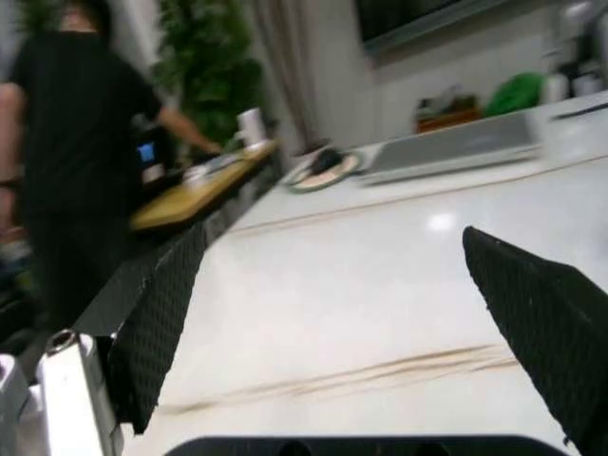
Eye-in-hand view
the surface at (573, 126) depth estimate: 53.6 cm
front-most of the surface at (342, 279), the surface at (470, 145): The surface at (342, 279)
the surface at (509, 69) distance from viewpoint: 196.5 cm
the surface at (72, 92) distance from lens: 115.6 cm
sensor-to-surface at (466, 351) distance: 28.0 cm
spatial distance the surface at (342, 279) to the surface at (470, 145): 34.8 cm
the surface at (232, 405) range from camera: 33.2 cm
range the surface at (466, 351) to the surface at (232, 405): 24.0 cm
